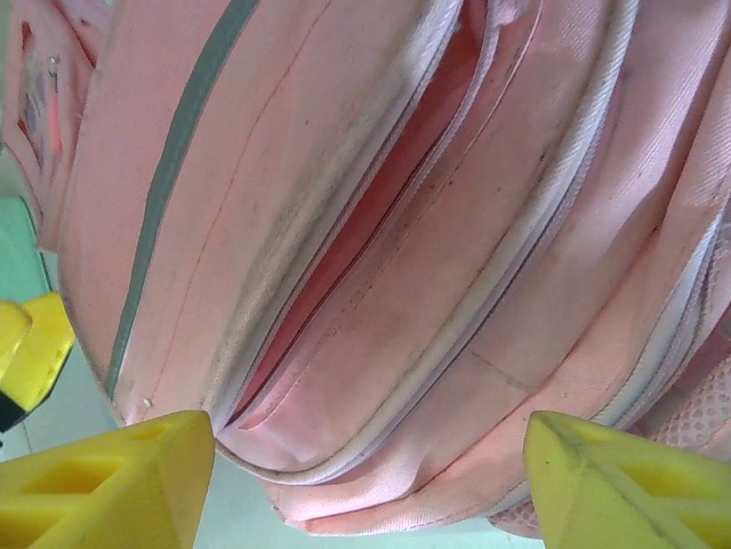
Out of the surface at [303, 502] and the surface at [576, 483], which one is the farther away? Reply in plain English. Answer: Ranking the surface at [303, 502] and the surface at [576, 483] by depth, the farther comes out as the surface at [303, 502].
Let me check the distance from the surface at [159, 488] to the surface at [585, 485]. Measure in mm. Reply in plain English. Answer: The distance separating the surface at [159, 488] and the surface at [585, 485] is roughly 68 millimeters.
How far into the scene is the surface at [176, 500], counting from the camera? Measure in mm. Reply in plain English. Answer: The surface at [176, 500] is at a depth of 79 millimeters.
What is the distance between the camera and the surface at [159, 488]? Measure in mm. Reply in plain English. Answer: Looking through the camera, the surface at [159, 488] is about 72 millimeters away.
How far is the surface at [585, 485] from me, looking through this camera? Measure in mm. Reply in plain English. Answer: The distance between the lens and the surface at [585, 485] is 70 millimeters.
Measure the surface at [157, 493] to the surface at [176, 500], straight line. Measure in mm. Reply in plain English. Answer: From the surface at [157, 493] to the surface at [176, 500] it is 8 millimeters.
